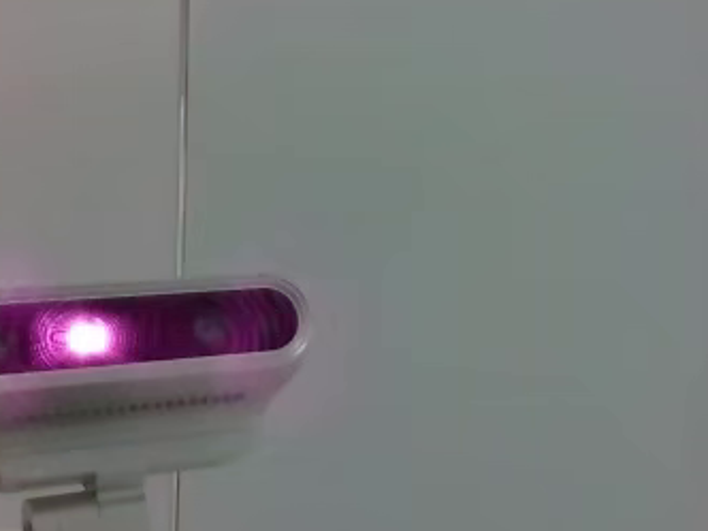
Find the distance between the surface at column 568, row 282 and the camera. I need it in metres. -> 0.715 metres
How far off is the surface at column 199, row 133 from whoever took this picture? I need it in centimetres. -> 69.4 centimetres
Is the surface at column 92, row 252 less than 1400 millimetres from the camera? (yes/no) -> Yes
